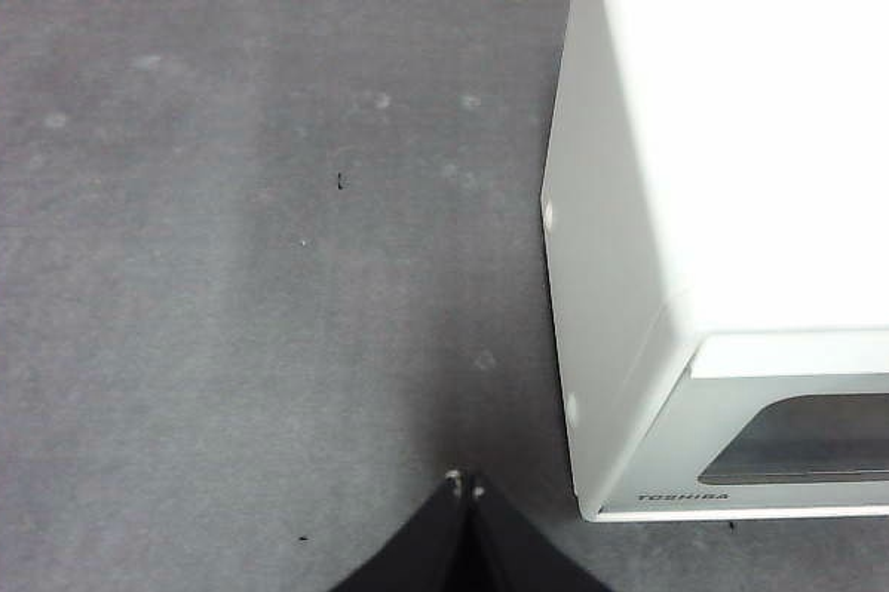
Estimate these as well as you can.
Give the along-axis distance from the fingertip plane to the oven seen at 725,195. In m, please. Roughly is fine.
~0.09 m
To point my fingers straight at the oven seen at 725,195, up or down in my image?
Up
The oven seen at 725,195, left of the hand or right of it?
Right
